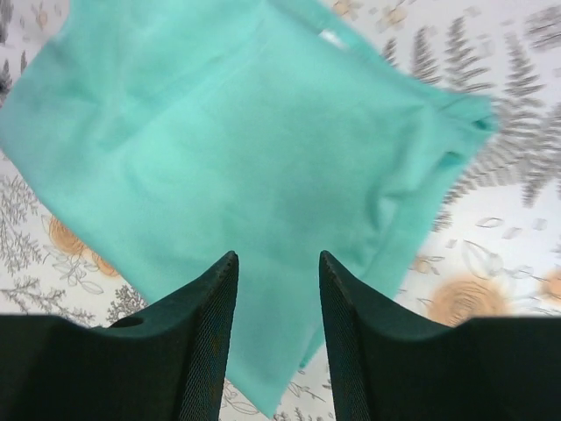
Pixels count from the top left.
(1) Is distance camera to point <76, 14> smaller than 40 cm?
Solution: Yes.
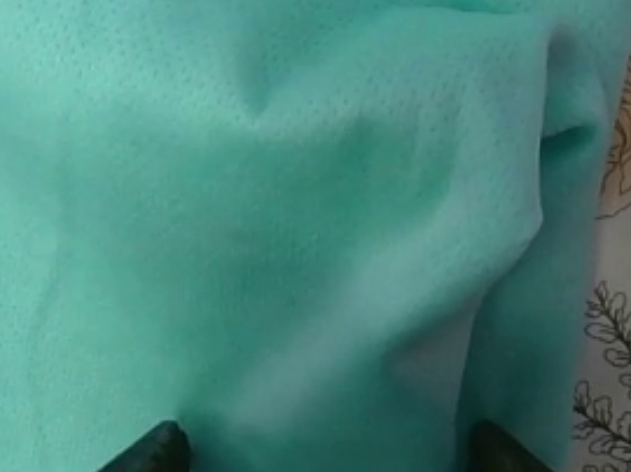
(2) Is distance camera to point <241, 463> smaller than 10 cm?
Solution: No.
